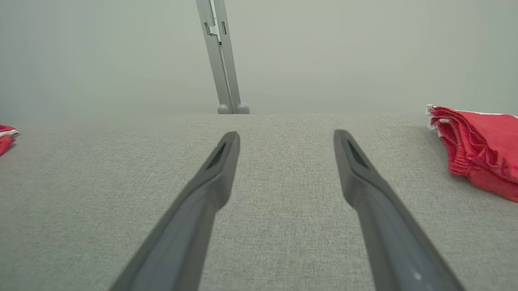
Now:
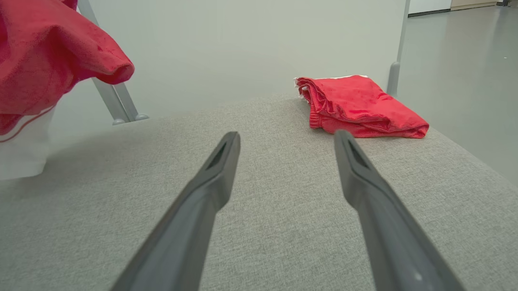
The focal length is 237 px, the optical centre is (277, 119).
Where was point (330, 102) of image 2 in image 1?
[492, 152]
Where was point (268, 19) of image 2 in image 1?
[388, 28]
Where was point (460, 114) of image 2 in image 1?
out of view
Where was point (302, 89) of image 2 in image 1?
[439, 120]
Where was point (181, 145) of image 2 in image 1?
[295, 155]
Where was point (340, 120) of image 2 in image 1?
[498, 176]
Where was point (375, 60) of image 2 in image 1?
[509, 91]
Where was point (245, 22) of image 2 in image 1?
[362, 28]
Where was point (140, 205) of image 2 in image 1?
[258, 213]
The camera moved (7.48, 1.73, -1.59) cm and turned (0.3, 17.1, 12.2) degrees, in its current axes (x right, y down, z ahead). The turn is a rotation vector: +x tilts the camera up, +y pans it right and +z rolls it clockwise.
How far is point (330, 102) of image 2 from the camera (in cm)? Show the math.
In image 1: (492, 152)
Lens distortion: too large to triangulate
Estimated depth ≈ 30.2 cm
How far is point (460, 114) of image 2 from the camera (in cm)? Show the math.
In image 1: out of view, so can't triangulate
Estimated depth ≈ 111.9 cm
